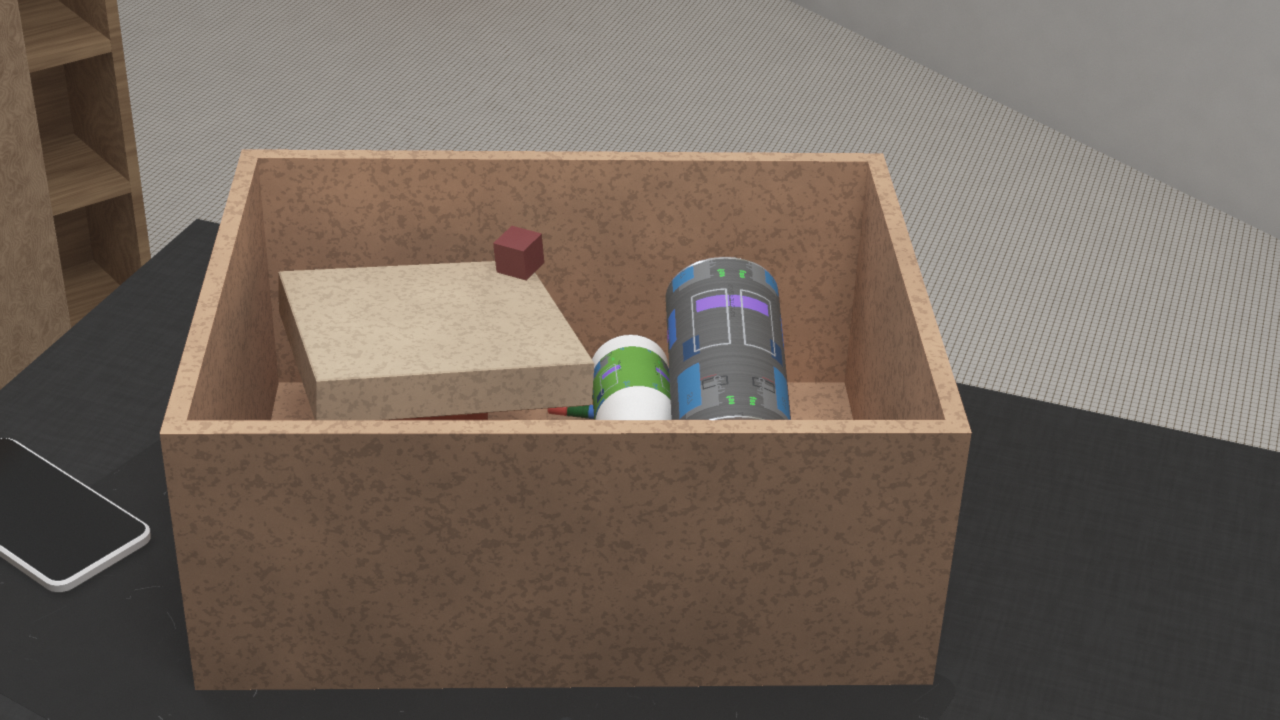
| the can at <726, 343> depth estimate | 1.04 meters. |
| viewer distance to point <873, 177> | 1.17 meters. |
| the cube at <518, 253> ↔ the box at <430, 342> distance | 0.11 meters. |
| camera-to-cube at <518, 253> distance | 1.15 meters. |
| sensor-to-box at <430, 342> distance | 1.07 meters. |
| the can at <726, 343> → point <889, 632> length | 0.18 meters. |
